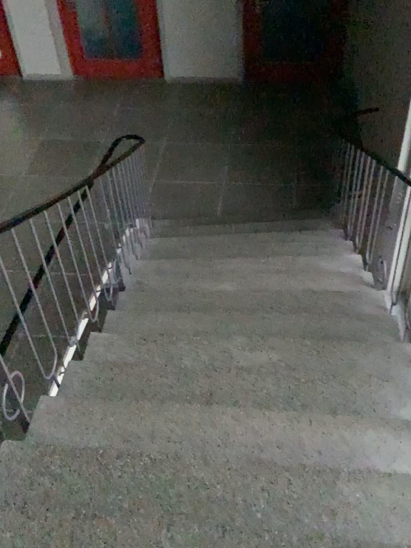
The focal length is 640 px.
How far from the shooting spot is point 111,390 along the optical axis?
9.21 feet

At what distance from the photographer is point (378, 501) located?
6.90 ft

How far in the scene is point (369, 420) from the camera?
2571 millimetres

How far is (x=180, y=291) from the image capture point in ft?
13.1

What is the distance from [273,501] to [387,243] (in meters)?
2.15

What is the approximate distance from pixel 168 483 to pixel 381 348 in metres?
1.50

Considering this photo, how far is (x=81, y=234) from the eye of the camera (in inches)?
129

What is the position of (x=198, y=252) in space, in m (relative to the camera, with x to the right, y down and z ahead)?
(-0.05, -0.16, 4.68)

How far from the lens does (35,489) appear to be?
2124mm

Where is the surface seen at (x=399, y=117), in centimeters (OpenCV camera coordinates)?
(150, -121, 479)

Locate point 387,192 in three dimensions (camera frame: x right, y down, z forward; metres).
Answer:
(1.10, -0.49, 3.79)

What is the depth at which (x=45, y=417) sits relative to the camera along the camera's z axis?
2.58 metres

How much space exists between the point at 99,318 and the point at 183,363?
714 mm

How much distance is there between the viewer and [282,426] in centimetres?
253

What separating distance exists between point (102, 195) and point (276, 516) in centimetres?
226

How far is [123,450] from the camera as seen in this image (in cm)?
237
